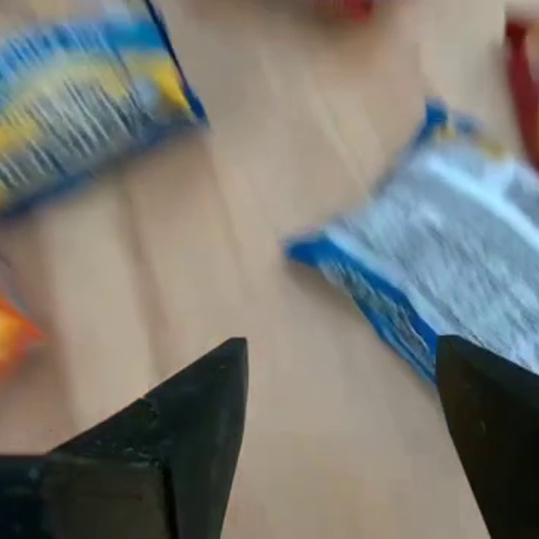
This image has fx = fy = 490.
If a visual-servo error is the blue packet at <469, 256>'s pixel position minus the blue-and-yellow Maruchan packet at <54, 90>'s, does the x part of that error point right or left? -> right
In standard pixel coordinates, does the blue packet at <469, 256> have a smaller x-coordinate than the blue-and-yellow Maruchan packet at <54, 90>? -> no
